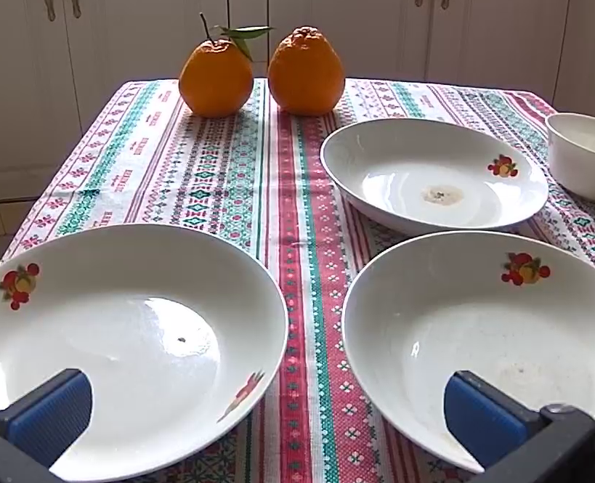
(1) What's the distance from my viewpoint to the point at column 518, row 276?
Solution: 324 mm
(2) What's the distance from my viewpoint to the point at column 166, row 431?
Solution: 236 mm
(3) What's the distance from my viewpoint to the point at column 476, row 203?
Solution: 422 mm
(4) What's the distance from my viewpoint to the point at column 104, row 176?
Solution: 446 mm
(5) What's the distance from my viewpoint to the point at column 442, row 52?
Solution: 1236 mm
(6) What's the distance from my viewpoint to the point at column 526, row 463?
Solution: 75 mm
